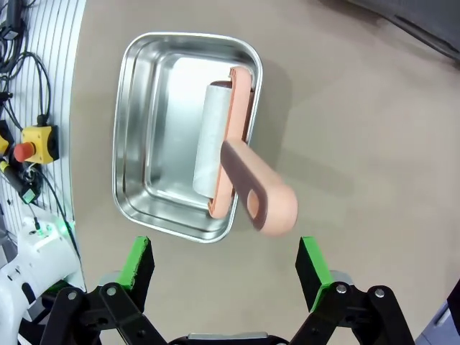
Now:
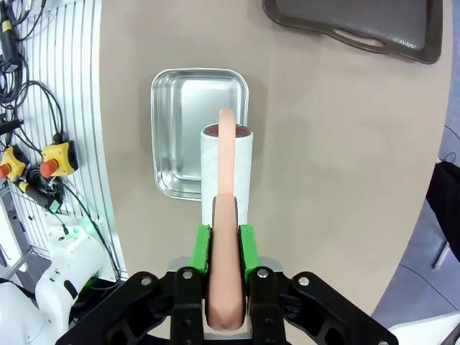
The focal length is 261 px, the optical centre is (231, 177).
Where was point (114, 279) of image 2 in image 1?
[83, 289]
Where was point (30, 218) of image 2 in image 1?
[9, 202]
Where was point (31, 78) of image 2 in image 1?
[28, 49]
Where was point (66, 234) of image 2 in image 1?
[37, 229]
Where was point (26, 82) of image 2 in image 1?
[23, 52]
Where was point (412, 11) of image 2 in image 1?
out of view
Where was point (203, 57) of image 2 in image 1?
[209, 30]
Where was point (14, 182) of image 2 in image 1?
out of view
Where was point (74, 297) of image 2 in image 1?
[30, 302]
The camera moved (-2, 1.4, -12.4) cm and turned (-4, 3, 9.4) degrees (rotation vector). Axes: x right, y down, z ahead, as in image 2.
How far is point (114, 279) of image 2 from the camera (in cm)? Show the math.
In image 1: (83, 289)
Lens distortion: too large to triangulate
Depth by eye ≈ 73.6 cm
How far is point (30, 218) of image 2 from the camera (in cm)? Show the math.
In image 1: (9, 202)
Lens distortion: too large to triangulate
Depth by eye ≈ 70.3 cm
